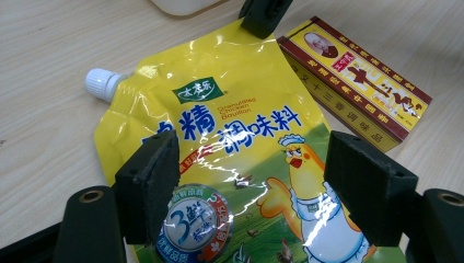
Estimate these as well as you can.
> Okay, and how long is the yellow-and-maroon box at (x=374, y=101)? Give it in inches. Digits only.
4.7
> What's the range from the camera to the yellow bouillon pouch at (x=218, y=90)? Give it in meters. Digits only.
0.170
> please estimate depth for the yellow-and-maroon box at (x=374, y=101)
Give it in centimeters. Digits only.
17.4
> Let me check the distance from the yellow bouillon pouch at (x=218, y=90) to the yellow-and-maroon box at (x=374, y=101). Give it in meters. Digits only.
0.116
